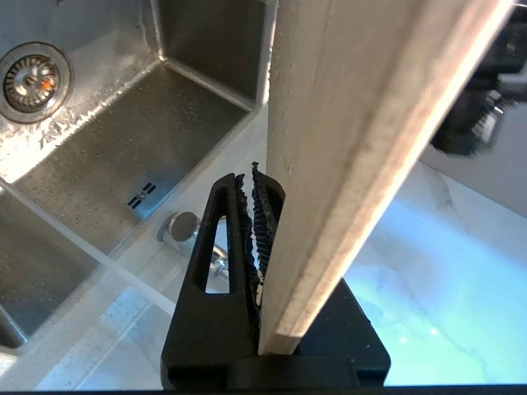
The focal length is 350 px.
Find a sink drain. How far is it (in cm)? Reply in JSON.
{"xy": [30, 86], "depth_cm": 48.8}
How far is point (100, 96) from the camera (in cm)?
59.6
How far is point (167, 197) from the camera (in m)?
0.538
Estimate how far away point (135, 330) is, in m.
0.539
